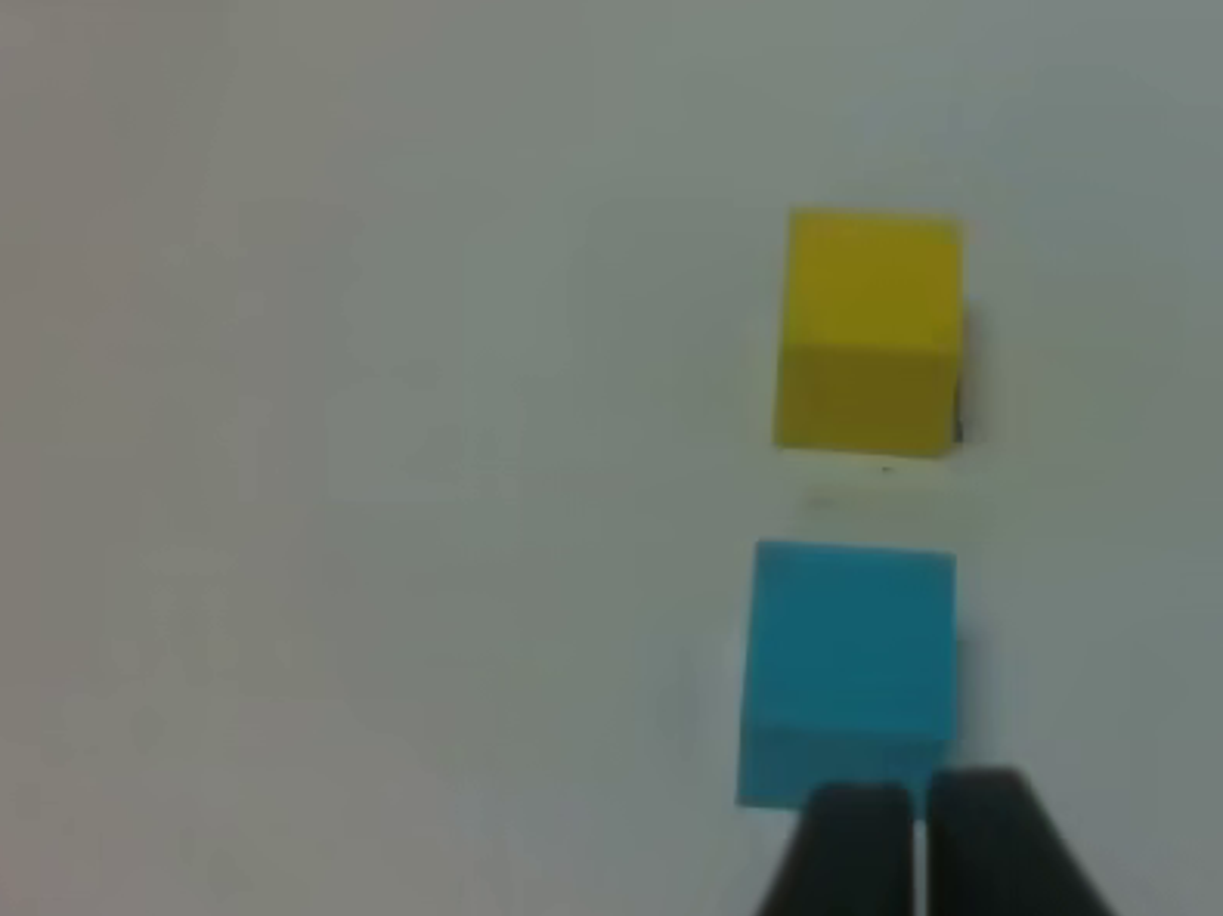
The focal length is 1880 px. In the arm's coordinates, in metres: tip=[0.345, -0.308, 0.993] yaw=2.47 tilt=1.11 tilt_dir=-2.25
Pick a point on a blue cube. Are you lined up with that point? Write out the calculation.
Blue cube: at (849, 679)
Going straight down, the gripper lands: below the picture
Offset right in the picture ≈ 0.012 m
Offset up in the picture ≈ 0.136 m
Picture right, in the arm's axes = (cos(yaw), sin(yaw)) = (cos(2.47), sin(2.47)) = (-0.783, 0.622)
Picture up, in the arm's axes = (-sin(yaw), cos(yaw)) = (-0.622, -0.783)
Move = offset right × picture right + offset up × picture up = 0.012 × (-0.783, 0.622) + 0.136 × (-0.622, -0.783) = (-0.094, -0.099) m
New position = tip + move = (0.345, -0.308) + (-0.094, -0.099) = (0.251, -0.407) m
Distance to move = √((-0.094)² + (-0.099)²) = 0.137 m
Lined up (within 0.02 m)? 0.137 ≥ 0.02, so no
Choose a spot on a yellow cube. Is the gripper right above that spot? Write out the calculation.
Yellow cube: at (871, 363)
Going straight down, the gripper lands: below the picture
Offset right in the picture ≈ 0.019 m
Offset up in the picture ≈ 0.216 m
Picture right, in the arm's axes = (cos(yaw), sin(yaw)) = (cos(2.47), sin(2.47)) = (-0.783, 0.622)
Picture up, in the arm's axes = (-sin(yaw), cos(yaw)) = (-0.622, -0.783)
Move = offset right × picture right + offset up × picture up = 0.019 × (-0.783, 0.622) + 0.216 × (-0.622, -0.783) = (-0.149, -0.157) m
New position = tip + move = (0.345, -0.308) + (-0.149, -0.157) = (0.196, -0.465) m
Distance to move = √((-0.149)² + (-0.157)²) = 0.216 m
Lined up (within 0.02 m)? 0.216 ≥ 0.02, so no
